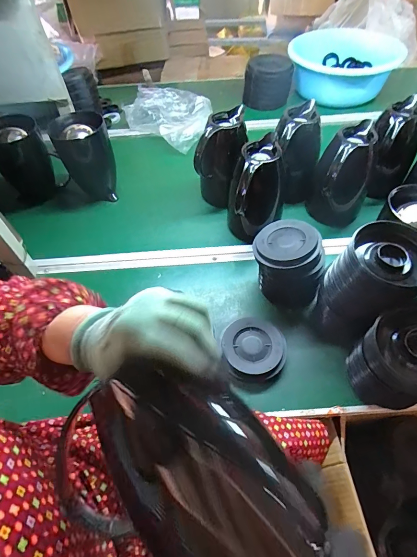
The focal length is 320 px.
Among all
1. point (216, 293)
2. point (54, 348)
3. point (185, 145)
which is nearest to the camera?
point (54, 348)

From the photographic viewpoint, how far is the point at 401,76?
1053mm

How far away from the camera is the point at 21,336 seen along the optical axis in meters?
0.289

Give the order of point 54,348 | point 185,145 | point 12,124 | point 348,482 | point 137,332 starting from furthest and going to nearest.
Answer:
point 185,145
point 12,124
point 348,482
point 54,348
point 137,332

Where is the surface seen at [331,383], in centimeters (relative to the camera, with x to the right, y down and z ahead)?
(22.5, 19.2, 58.2)

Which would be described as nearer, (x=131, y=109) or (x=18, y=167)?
(x=18, y=167)

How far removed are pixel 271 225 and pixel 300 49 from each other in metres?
0.961

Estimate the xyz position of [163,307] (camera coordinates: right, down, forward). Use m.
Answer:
(-0.036, 0.022, 0.251)

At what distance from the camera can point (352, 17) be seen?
1.707m

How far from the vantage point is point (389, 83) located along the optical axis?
3.526 ft

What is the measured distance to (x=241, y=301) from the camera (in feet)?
2.160

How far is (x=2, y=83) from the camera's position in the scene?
90.5 centimetres

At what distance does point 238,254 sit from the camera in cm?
72.6

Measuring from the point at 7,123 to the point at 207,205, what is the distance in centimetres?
50.6

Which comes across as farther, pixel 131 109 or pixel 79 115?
pixel 131 109

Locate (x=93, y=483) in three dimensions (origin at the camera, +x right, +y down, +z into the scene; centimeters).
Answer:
(-13.7, 24.3, 37.9)

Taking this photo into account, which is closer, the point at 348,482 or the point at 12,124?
the point at 348,482

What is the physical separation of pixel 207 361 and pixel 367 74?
1.215m

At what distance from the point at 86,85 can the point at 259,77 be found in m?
0.566

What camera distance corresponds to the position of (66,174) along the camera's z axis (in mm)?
830

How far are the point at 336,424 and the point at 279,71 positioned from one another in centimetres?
107.0

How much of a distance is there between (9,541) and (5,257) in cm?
56.8

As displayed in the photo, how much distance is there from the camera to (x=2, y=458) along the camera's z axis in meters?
0.250
